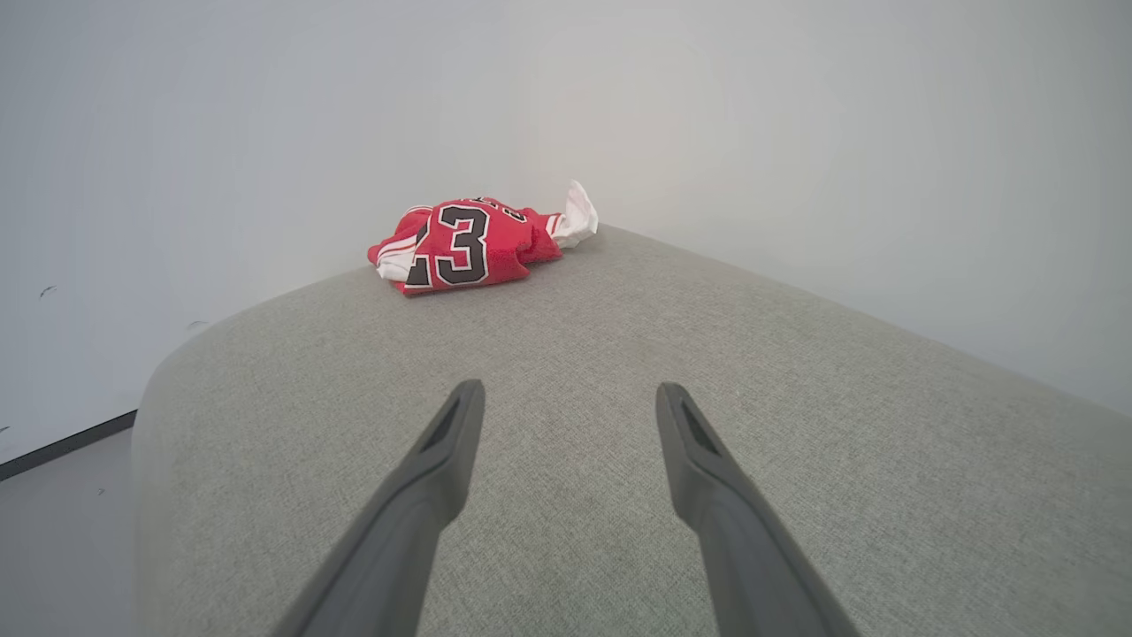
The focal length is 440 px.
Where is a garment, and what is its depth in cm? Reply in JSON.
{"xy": [465, 241], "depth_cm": 37.9}
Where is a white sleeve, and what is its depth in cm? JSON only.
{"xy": [576, 224], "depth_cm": 46.0}
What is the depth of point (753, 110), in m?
0.531
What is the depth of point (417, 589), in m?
0.071
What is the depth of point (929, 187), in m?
0.432
